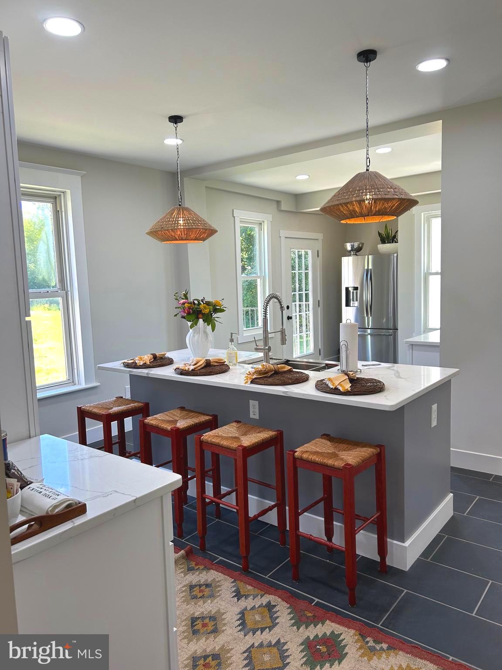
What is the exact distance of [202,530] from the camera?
8.50 ft

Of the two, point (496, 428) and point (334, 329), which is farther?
point (334, 329)

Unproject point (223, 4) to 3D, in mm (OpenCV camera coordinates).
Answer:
(-118, -1411, 2062)

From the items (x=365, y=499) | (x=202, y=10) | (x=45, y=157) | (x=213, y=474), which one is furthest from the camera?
(x=45, y=157)

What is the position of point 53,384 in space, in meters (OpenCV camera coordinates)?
(-1.76, 0.44, 4.29)

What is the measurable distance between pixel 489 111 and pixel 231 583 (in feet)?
10.9

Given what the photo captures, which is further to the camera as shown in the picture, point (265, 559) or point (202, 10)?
point (265, 559)

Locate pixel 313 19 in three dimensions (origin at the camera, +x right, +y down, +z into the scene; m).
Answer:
(0.29, -1.44, 2.20)

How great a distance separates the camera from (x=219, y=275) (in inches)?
228

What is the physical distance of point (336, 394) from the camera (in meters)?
2.36

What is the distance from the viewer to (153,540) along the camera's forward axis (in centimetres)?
141

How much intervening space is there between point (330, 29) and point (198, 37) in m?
0.64

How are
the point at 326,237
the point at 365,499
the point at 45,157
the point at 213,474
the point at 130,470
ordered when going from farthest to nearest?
the point at 326,237
the point at 45,157
the point at 213,474
the point at 365,499
the point at 130,470

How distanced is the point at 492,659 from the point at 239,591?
1.05 m

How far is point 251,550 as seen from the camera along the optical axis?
8.50 ft

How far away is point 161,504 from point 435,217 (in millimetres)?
5660

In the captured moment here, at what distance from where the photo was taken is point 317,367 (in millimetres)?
3236

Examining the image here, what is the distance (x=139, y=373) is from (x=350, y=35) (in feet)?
7.45

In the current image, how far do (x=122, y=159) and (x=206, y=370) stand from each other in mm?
2579

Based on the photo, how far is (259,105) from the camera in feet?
10.7

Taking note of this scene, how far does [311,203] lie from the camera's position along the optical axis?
22.4ft

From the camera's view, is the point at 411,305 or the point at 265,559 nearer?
the point at 265,559

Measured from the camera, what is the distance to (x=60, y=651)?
1.10 m
